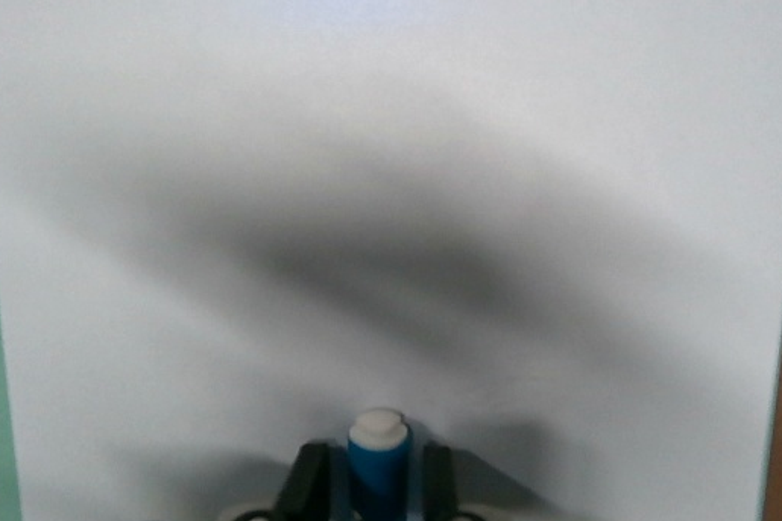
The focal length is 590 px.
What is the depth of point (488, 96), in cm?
14.4
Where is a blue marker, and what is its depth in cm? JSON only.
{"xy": [378, 442], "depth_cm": 14.8}
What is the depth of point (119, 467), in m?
0.16
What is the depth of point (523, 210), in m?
0.15
